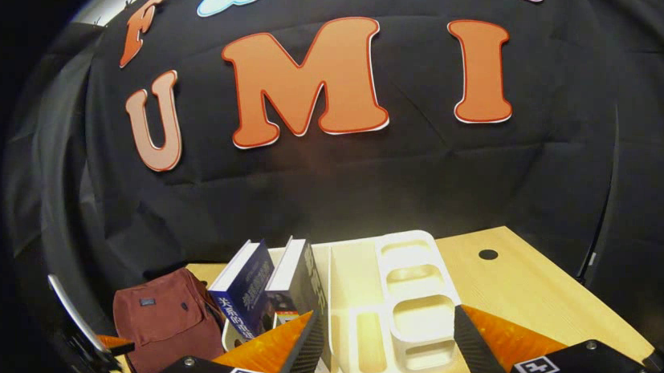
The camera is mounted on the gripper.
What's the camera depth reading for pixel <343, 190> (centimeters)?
~65.0 centimeters
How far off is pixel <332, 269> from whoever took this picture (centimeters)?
~49.0 centimeters
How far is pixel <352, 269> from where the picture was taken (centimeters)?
~49.6 centimeters
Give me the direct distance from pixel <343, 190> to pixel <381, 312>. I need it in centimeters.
~34.5 centimeters
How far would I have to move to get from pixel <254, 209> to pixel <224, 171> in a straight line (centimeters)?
~14.8 centimeters
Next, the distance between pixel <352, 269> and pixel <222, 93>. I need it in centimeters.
~55.4 centimeters
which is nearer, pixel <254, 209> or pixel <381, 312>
pixel <381, 312>
